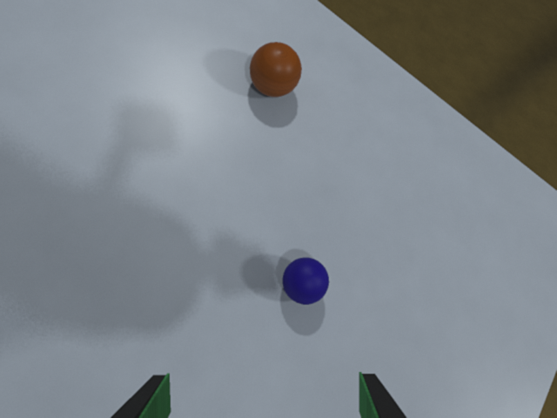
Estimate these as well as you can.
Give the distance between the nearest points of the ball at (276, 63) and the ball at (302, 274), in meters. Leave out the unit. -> 0.126
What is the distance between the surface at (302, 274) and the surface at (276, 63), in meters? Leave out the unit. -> 0.151
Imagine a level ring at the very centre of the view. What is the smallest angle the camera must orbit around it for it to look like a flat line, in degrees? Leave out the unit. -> 65
